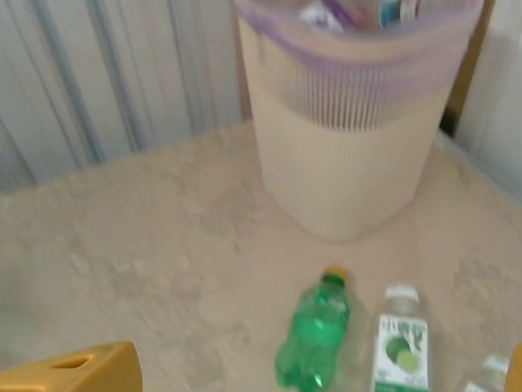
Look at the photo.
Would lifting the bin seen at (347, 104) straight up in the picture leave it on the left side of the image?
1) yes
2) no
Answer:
2)
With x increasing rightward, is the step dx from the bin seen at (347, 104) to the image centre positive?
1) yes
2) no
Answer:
2)
